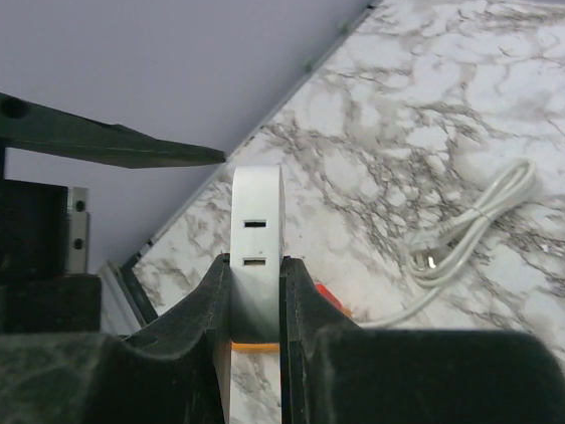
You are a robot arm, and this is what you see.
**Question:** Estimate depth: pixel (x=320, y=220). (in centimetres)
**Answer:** 55 centimetres.

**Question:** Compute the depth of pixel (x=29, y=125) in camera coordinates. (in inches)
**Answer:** 6 inches.

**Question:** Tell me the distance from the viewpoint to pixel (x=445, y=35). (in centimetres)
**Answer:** 61 centimetres.

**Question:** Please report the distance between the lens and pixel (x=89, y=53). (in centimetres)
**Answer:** 54 centimetres.

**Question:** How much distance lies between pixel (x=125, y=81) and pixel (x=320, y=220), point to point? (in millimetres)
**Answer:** 355 millimetres.

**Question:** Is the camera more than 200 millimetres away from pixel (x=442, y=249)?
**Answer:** Yep.

